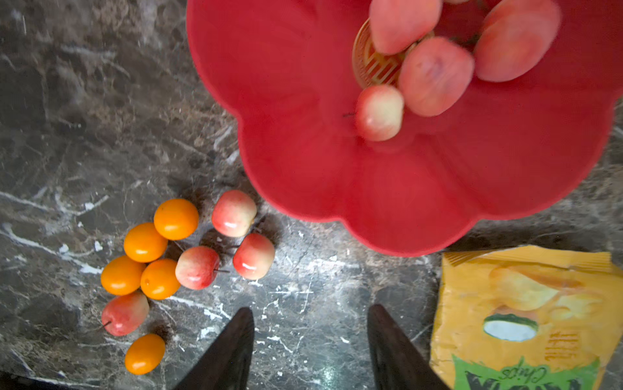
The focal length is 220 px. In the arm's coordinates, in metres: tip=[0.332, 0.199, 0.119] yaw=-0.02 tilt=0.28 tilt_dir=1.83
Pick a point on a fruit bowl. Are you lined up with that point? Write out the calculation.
Fruit bowl: pixel (492, 160)
Spot straight below the gripper: (321, 229)
Offset right in the picture ≈ 0.118 m
Offset up in the picture ≈ 0.061 m
Picture right, in the arm's axes = (cos(yaw), sin(yaw)) = (cos(-0.02), sin(-0.02)) = (1.000, -0.020)
Picture up, in the arm's axes = (-sin(yaw), cos(yaw)) = (0.020, 1.000)
Move = offset right × picture right + offset up × picture up = 0.118 × (1.000, -0.020) + 0.061 × (0.020, 1.000) = (0.119, 0.059) m
Target = tip + move = (0.332, 0.199) + (0.119, 0.059) = (0.451, 0.258) m
Distance to move = √(0.119² + 0.059²) = 0.133 m
Lined up (within 0.02 m)? 0.133 ≥ 0.02, so no
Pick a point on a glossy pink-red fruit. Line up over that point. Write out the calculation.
Glossy pink-red fruit: pixel (198, 262)
Spot straight below the gripper: (321, 229)
Offset right in the picture ≈ -0.103 m
Offset up in the picture ≈ -0.020 m
Picture right, in the arm's axes = (cos(yaw), sin(yaw)) = (cos(-0.02), sin(-0.02)) = (1.000, -0.020)
Picture up, in the arm's axes = (-sin(yaw), cos(yaw)) = (0.020, 1.000)
Move = offset right × picture right + offset up × picture up = -0.103 × (1.000, -0.020) + (-0.020) × (0.020, 1.000) = (-0.103, -0.018) m
Target = tip + move = (0.332, 0.199) + (-0.103, -0.018) = (0.229, 0.181) m
Distance to move = √((-0.103)² + (-0.018)²) = 0.105 m
Already lined up (within 0.02 m)? 0.105 ≥ 0.02, so no
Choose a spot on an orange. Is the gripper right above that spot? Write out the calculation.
Orange: pixel (176, 218)
Spot straight below the gripper: (321, 229)
Offset right in the picture ≈ -0.118 m
Offset up in the picture ≈ 0.016 m
Picture right, in the arm's axes = (cos(yaw), sin(yaw)) = (cos(-0.02), sin(-0.02)) = (1.000, -0.020)
Picture up, in the arm's axes = (-sin(yaw), cos(yaw)) = (0.020, 1.000)
Move = offset right × picture right + offset up × picture up = -0.118 × (1.000, -0.020) + 0.016 × (0.020, 1.000) = (-0.118, 0.018) m
Target = tip + move = (0.332, 0.199) + (-0.118, 0.018) = (0.214, 0.217) m
Distance to move = √((-0.118)² + 0.018²) = 0.119 m
Lined up (within 0.02 m)? 0.119 ≥ 0.02, so no
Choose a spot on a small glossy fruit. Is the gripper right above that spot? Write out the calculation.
Small glossy fruit: pixel (146, 352)
Spot straight below the gripper: (321, 229)
Offset right in the picture ≈ -0.172 m
Offset up in the picture ≈ -0.117 m
Picture right, in the arm's axes = (cos(yaw), sin(yaw)) = (cos(-0.02), sin(-0.02)) = (1.000, -0.020)
Picture up, in the arm's axes = (-sin(yaw), cos(yaw)) = (0.020, 1.000)
Move = offset right × picture right + offset up × picture up = -0.172 × (1.000, -0.020) + (-0.117) × (0.020, 1.000) = (-0.174, -0.114) m
Target = tip + move = (0.332, 0.199) + (-0.174, -0.114) = (0.158, 0.085) m
Distance to move = √((-0.174)² + (-0.114)²) = 0.208 m
Lined up (within 0.02 m)? 0.208 ≥ 0.02, so no
